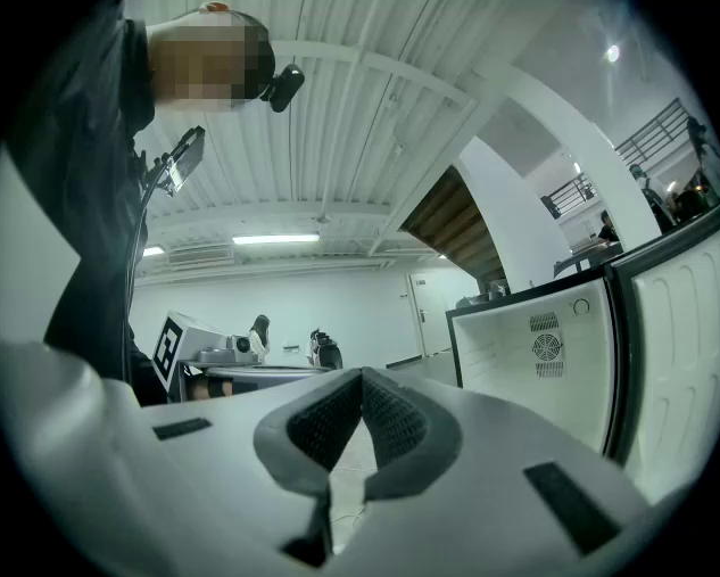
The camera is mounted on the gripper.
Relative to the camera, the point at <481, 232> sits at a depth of 224 cm.
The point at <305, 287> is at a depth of 348 cm.
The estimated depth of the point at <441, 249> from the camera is 287 cm.
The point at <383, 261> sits 366 cm from the camera.
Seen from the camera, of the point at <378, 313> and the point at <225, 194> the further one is the point at <378, 313>.
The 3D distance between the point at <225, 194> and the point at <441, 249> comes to 336 cm.
